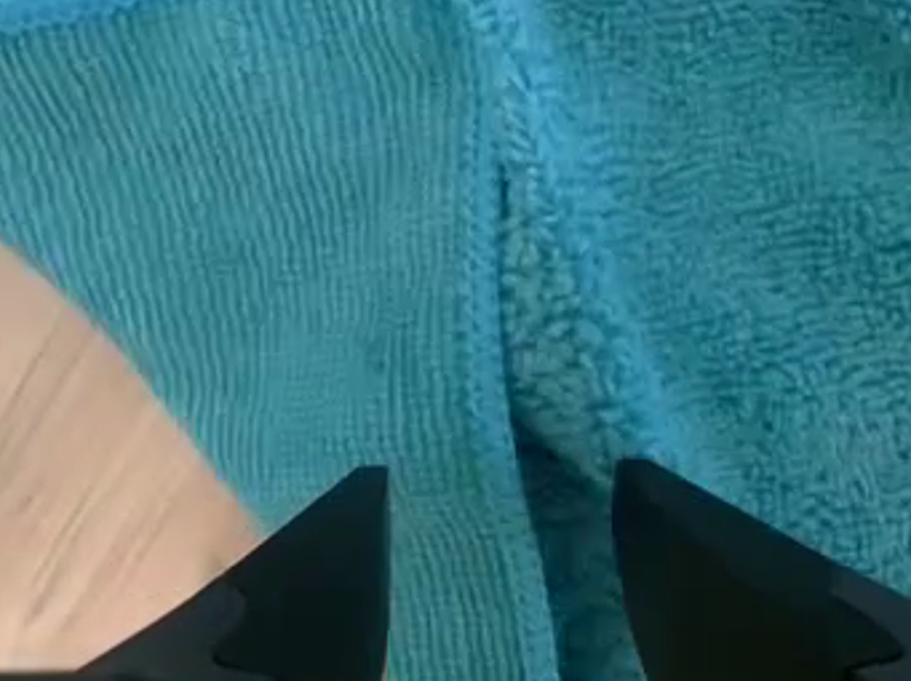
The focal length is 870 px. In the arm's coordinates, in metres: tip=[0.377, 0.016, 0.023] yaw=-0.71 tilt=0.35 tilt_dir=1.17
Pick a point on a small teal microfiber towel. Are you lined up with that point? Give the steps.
Small teal microfiber towel: at (535, 169)
Going straight down, the gripper lands at: (499, 482)
Gap right in the picture: about 0.005 m
Gap up in the picture: about 0.044 m
Picture right, in the arm's axes = (cos(yaw), sin(yaw)) = (cos(-0.71), sin(-0.71)) = (0.758, -0.652)
Picture up, in the arm's axes = (-sin(yaw), cos(yaw)) = (0.652, 0.758)
Move = gap right * picture right + gap up * picture up = 0.005 * (0.758, -0.652) + 0.044 * (0.652, 0.758) = (0.032, 0.030) m
New position = tip + move = (0.377, 0.016) + (0.032, 0.030) = (0.409, 0.046) m
Distance to move = sqrt(0.032^2 + 0.030^2) = 0.044 m
Lined up (within 0.02 m)? 0.044 >= 0.02, so no
